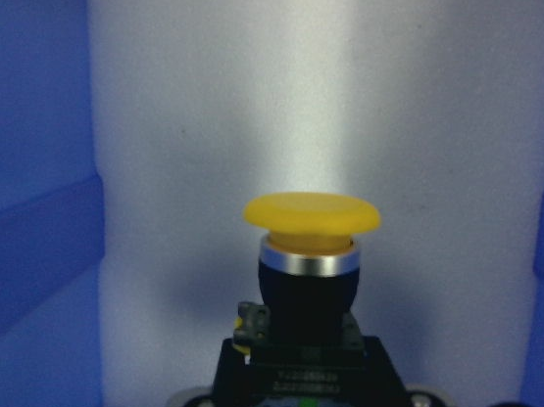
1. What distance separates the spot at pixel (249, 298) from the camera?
7.4 inches
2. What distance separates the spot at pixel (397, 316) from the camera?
7.5 inches
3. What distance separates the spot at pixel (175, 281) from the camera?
7.4 inches
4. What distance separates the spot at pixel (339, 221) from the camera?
5.6 inches
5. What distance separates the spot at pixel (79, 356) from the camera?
6.9 inches
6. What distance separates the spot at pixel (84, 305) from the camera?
7.0 inches
